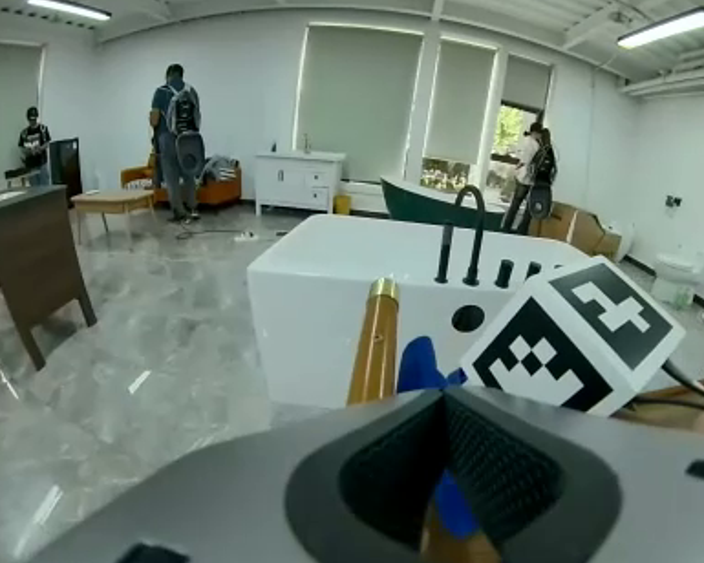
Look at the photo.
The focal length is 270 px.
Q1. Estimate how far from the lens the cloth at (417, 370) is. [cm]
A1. 24.0 cm

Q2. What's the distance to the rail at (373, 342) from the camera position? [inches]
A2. 7.5 in

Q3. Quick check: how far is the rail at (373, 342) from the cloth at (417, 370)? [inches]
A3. 3.0 in

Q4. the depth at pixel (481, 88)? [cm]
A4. 280.1 cm

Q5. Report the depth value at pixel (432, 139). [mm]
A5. 3260 mm

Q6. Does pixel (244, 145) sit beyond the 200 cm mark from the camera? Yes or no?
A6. yes

